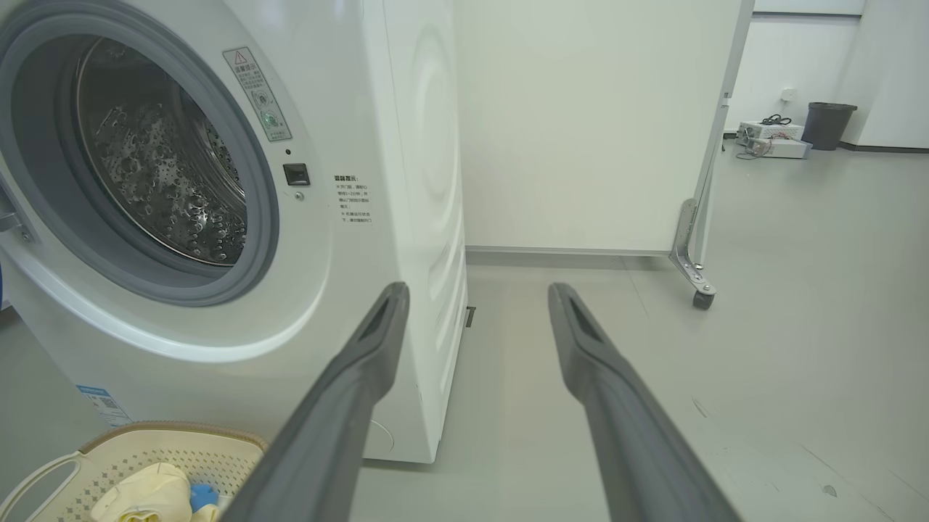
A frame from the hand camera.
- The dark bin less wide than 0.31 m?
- yep
